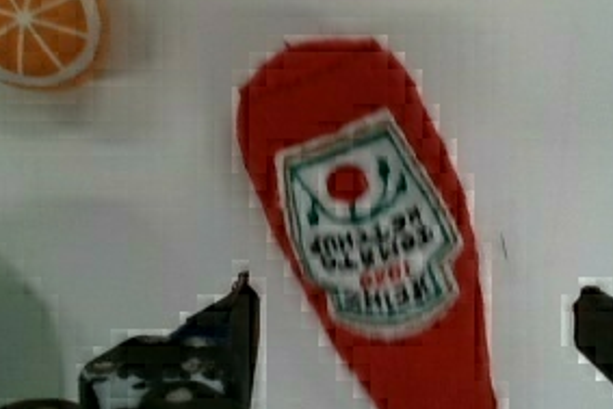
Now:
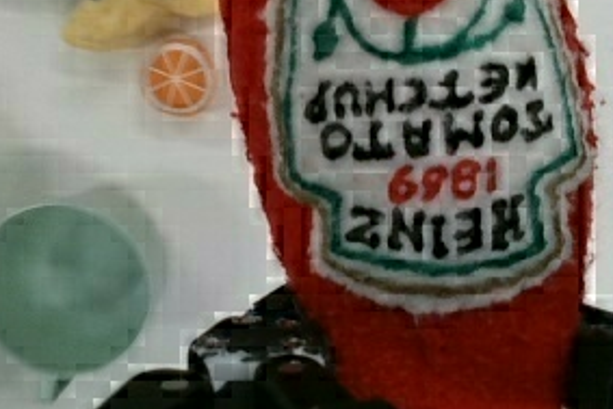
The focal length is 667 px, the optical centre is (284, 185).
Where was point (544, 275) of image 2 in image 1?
moved
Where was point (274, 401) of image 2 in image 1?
on the gripper
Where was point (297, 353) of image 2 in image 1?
on the gripper
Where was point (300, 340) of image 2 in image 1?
on the gripper
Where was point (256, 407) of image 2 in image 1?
on the gripper
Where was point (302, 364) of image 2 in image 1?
on the gripper
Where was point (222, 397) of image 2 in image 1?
on the gripper
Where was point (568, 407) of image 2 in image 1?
on the gripper
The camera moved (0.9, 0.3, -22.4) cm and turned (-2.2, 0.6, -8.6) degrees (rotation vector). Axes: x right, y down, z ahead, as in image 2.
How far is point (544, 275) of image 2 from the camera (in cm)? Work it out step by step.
Same point in image 1: it moved, so can't triangulate
Depth ≈ 13.4 cm
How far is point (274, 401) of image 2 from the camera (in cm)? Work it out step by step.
Same point in image 1: it moves with the camera, so can't triangulate
Depth ≈ 10.2 cm
